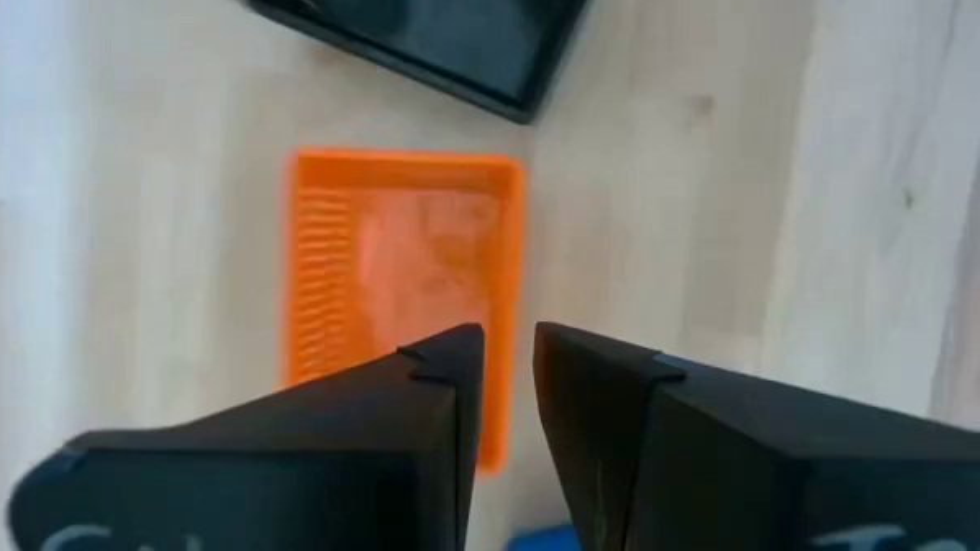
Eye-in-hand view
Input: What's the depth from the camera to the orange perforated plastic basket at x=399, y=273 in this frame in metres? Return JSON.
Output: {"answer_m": 0.316}
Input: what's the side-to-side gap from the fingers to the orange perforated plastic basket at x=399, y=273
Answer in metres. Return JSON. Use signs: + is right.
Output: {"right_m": -0.047}
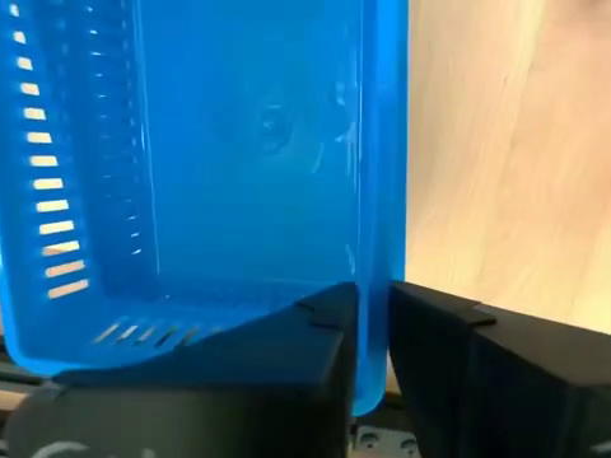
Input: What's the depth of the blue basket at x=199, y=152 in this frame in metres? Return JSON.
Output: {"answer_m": 0.195}
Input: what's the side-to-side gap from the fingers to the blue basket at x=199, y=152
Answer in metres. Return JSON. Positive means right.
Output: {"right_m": -0.072}
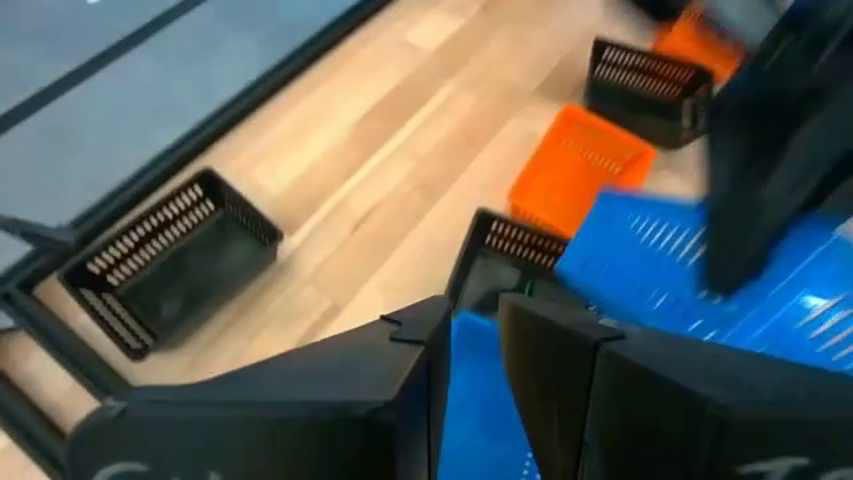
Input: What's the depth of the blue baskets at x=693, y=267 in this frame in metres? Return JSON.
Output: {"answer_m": 0.188}
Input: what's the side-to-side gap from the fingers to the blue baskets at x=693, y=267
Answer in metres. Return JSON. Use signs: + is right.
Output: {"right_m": 0.105}
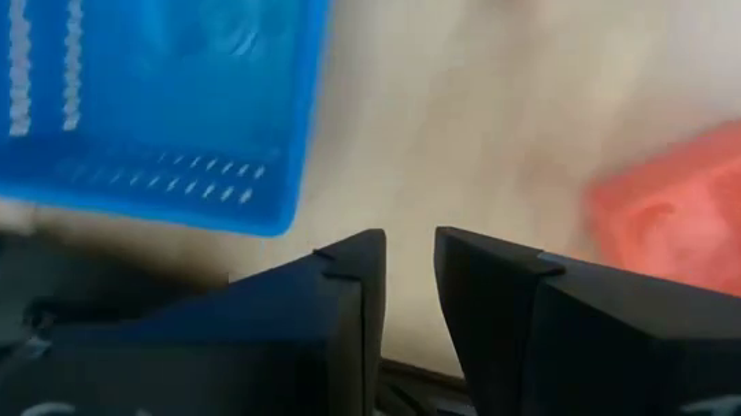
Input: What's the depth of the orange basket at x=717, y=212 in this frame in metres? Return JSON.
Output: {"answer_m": 0.240}
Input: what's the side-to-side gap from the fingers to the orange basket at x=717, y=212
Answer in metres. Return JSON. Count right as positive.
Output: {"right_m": 0.183}
